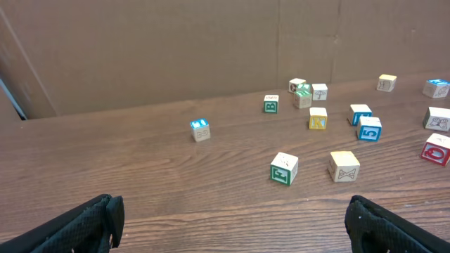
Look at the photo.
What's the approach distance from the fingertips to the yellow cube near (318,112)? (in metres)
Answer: Approx. 0.325 m.
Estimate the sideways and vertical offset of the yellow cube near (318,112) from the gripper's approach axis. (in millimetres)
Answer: Move the gripper 172 mm to the right and 91 mm down.
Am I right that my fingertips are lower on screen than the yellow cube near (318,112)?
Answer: Yes.
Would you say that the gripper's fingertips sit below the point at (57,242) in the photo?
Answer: No.
